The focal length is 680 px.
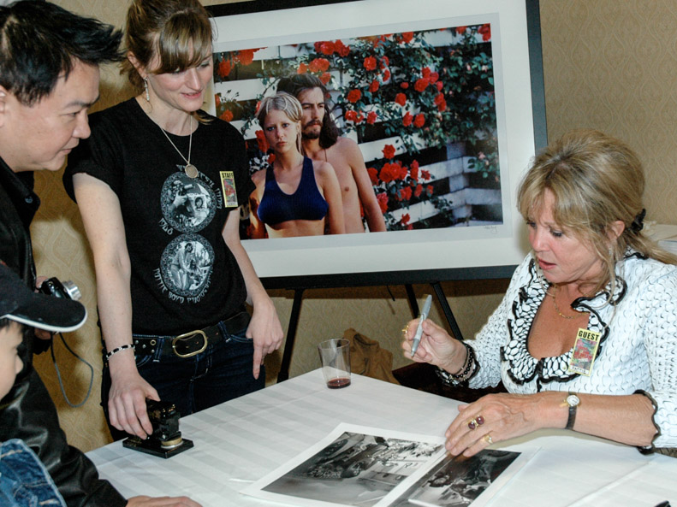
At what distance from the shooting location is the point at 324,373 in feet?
5.80

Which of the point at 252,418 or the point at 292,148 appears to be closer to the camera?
the point at 252,418

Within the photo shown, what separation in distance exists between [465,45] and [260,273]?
123 cm

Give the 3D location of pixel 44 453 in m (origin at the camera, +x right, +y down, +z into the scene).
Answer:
(-0.46, 0.31, 1.08)

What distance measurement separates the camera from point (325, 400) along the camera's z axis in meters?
1.67

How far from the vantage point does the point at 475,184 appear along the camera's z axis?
2.67m

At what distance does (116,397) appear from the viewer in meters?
1.51

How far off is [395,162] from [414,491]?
1763 mm

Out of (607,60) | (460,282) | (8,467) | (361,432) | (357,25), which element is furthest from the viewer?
(460,282)

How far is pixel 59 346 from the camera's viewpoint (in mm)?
2714

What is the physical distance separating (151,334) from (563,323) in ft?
3.38

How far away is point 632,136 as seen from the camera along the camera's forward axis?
3384mm

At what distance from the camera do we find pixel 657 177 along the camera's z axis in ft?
10.8

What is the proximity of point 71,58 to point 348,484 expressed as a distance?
0.90 metres

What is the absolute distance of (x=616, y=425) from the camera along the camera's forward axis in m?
1.26

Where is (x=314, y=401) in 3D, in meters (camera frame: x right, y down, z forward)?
(-0.06, 0.36, 1.67)

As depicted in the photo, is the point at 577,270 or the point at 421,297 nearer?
the point at 577,270

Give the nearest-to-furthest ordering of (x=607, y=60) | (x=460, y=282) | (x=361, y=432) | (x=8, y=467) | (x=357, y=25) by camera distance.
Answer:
1. (x=8, y=467)
2. (x=361, y=432)
3. (x=357, y=25)
4. (x=607, y=60)
5. (x=460, y=282)

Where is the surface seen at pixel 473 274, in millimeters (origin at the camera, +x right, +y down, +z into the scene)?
(526, 80, 2637)

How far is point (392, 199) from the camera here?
9.04 ft

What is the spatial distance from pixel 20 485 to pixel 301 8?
2.23 m

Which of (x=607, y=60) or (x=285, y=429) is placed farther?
(x=607, y=60)

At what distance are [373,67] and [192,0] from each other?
1.10m
